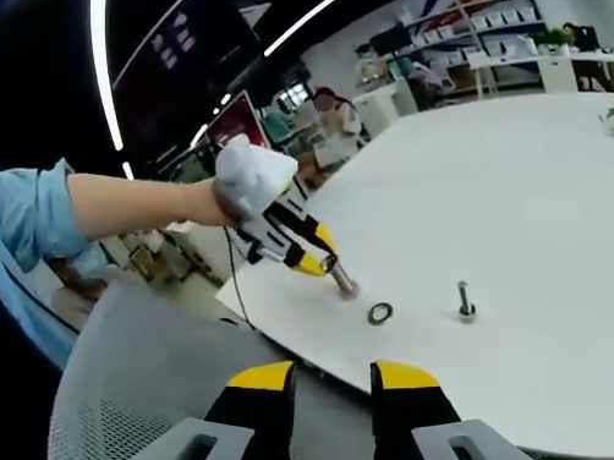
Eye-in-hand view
Input: Looking at this photo, what's the depth of point (508, 422)?
Output: About 0.12 m
Input: Looking at this photo, what's the depth of point (403, 39)?
Output: About 2.96 m
Input: Looking at this photo, what's the depth of point (488, 398)?
Output: About 0.16 m
Input: Looking at this photo, what's the depth of point (399, 47)?
Output: About 3.06 m
